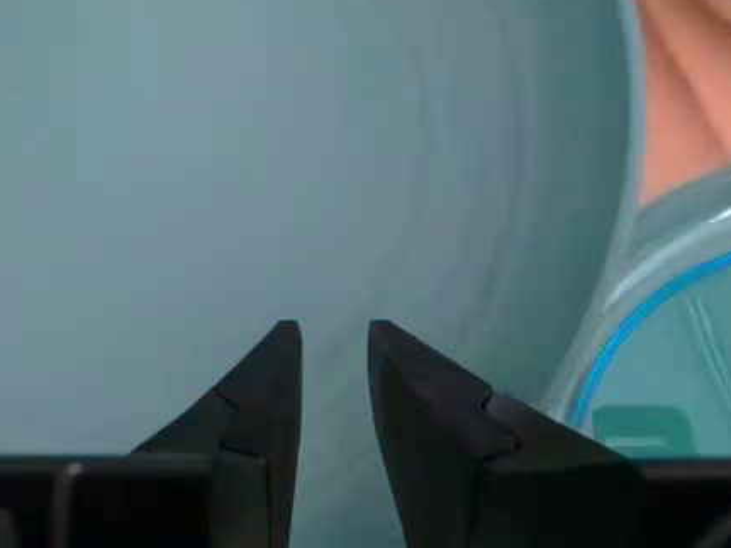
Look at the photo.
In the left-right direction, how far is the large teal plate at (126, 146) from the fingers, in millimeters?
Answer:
Left: 61mm.
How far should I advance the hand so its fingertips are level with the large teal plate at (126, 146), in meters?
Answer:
Approx. 0.072m.
